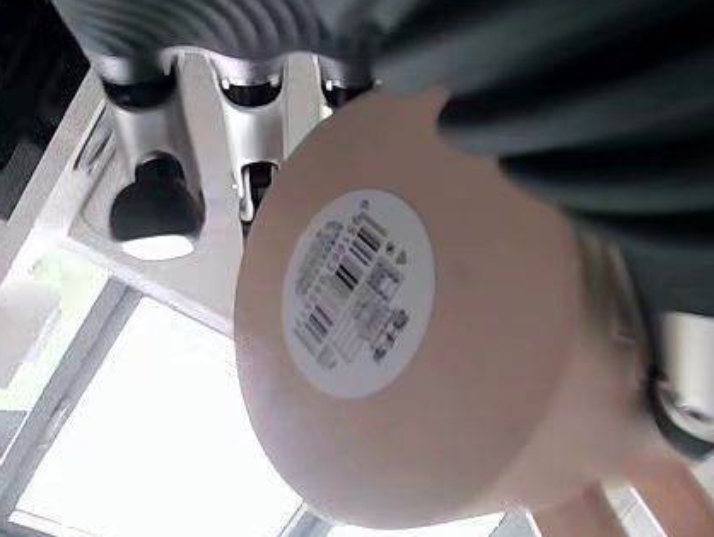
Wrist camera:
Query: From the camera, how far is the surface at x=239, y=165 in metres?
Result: 0.150 m
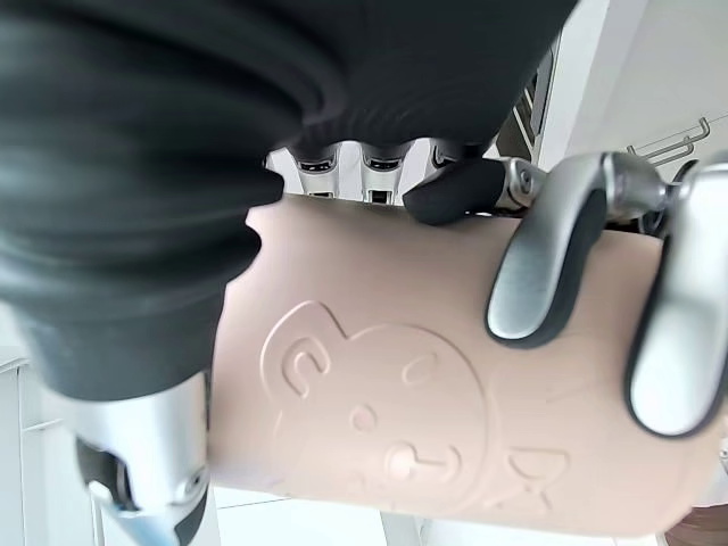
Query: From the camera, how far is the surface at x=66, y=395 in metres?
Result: 0.064 m
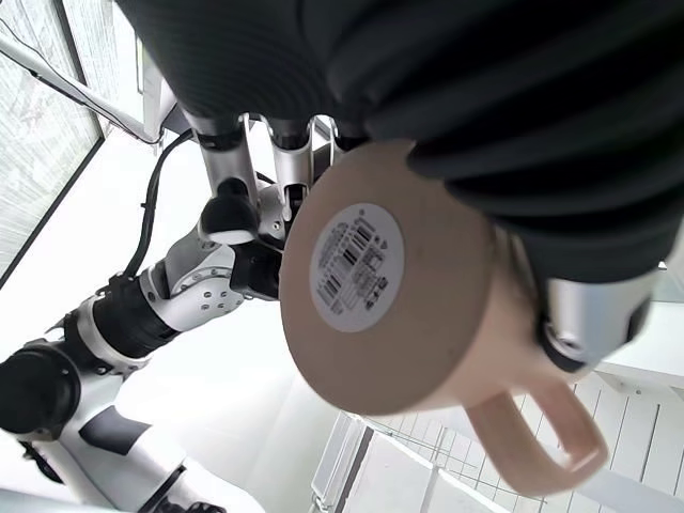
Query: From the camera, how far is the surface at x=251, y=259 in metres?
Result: 0.232 m
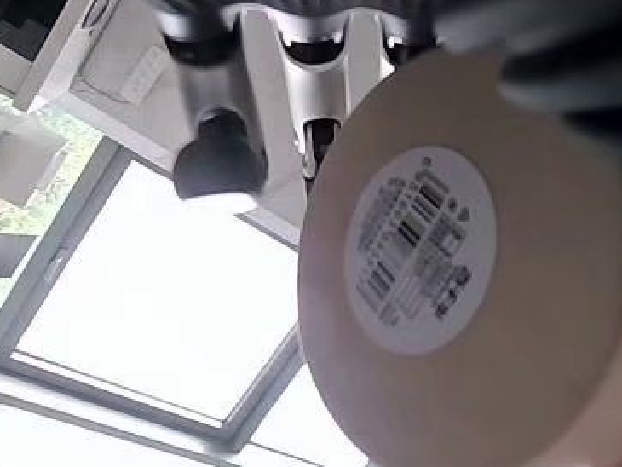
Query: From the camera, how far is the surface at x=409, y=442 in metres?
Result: 0.084 m
